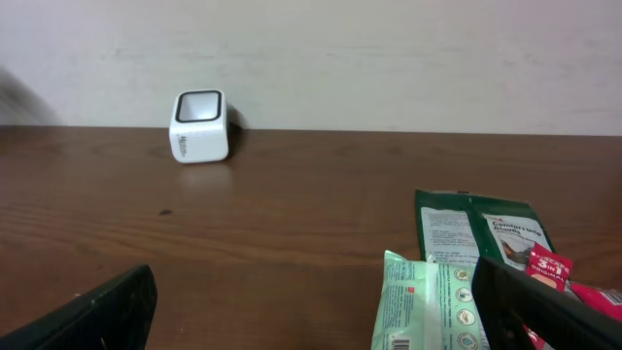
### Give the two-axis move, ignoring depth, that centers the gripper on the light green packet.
Right by 92 millimetres; down by 128 millimetres

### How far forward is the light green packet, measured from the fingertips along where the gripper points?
Around 101 millimetres

